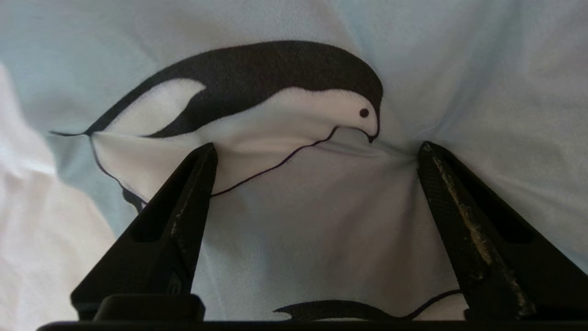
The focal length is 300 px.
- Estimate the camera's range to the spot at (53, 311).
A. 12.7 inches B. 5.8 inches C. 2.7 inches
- A. 12.7 inches
